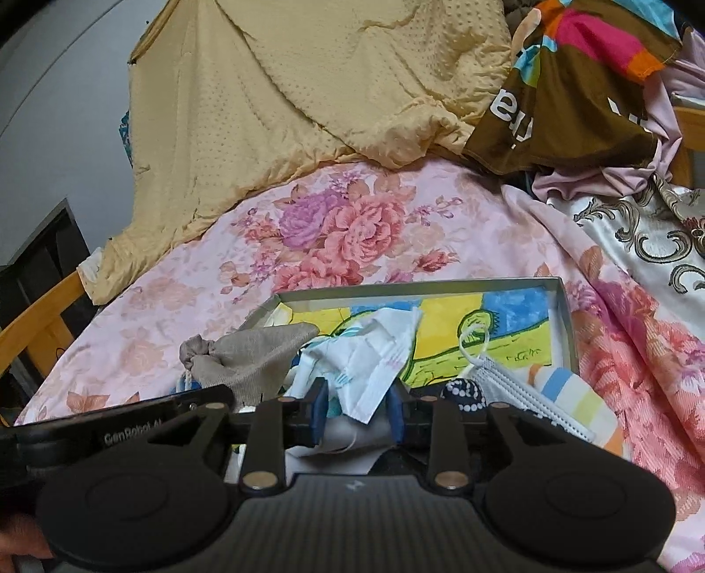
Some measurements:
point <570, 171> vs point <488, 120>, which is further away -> point <488, 120>
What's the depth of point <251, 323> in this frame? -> 41.0 cm
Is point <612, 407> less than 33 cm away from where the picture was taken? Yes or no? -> yes
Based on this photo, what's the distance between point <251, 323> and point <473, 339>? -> 27.2 cm
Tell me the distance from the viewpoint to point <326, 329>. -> 38.9 cm
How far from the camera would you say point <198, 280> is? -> 54.1 cm
